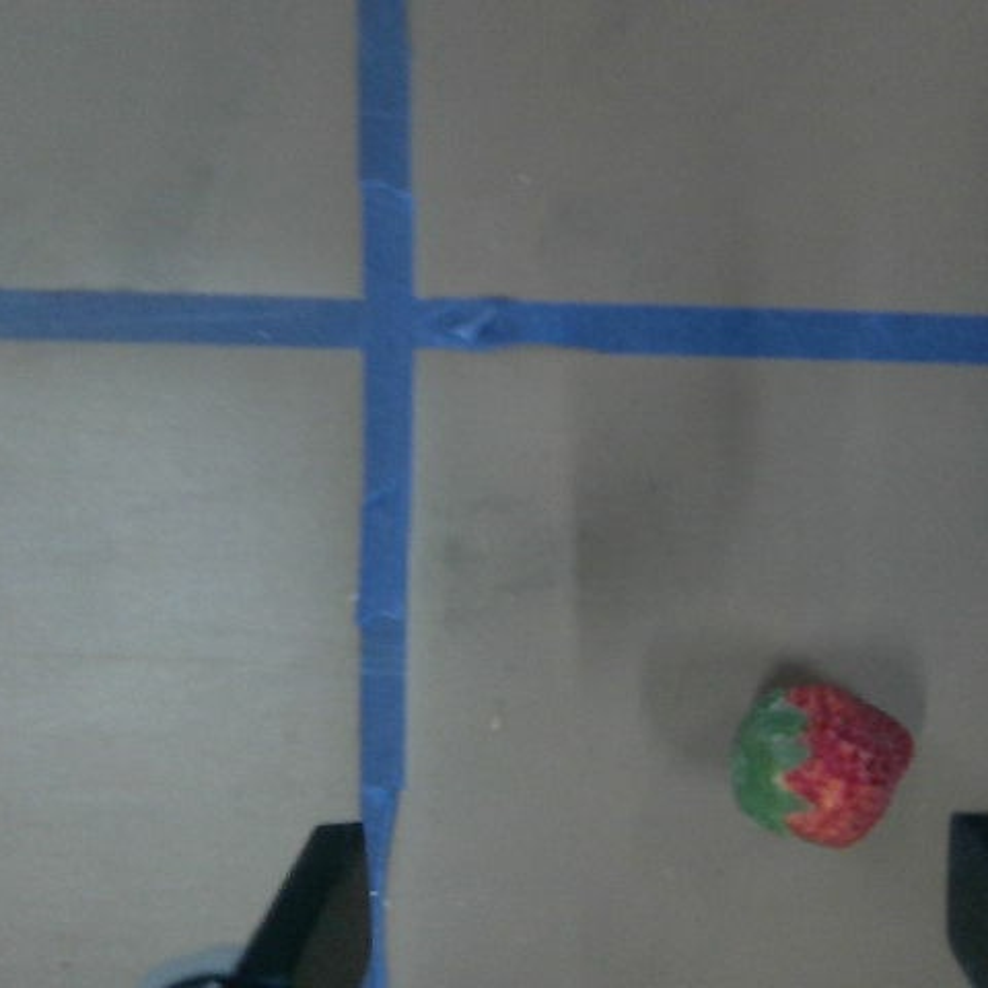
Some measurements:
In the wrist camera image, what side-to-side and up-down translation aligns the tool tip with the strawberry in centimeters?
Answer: The lateral and vertical move bringing the gripper in line with the strawberry is 3.4 cm right and 0.5 cm up.
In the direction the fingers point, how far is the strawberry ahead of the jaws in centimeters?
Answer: Along the tool axis, the strawberry sits beyond the tool tip by 2.5 cm.
